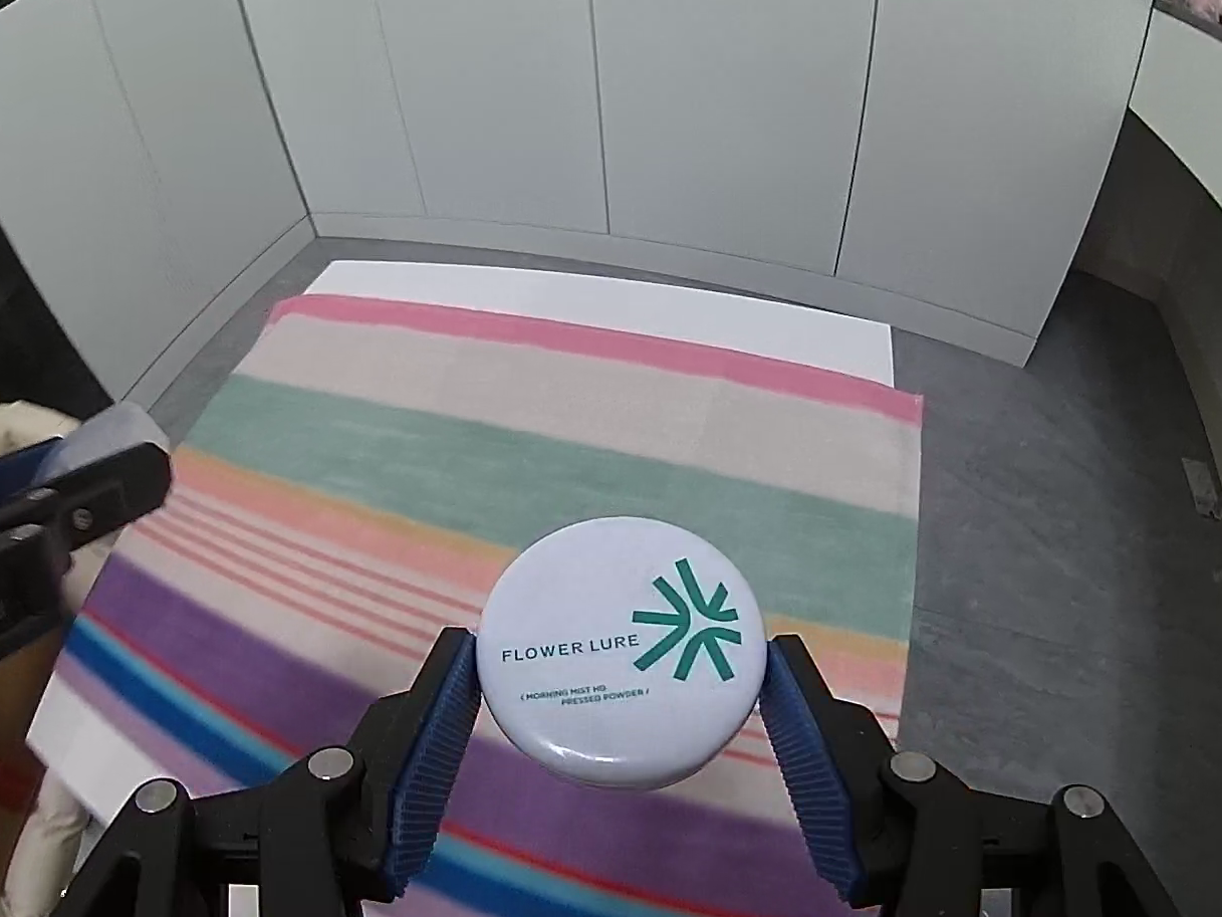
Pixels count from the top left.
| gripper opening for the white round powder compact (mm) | 54 |
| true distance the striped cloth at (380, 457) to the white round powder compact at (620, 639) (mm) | 334 |
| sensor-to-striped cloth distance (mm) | 401 |
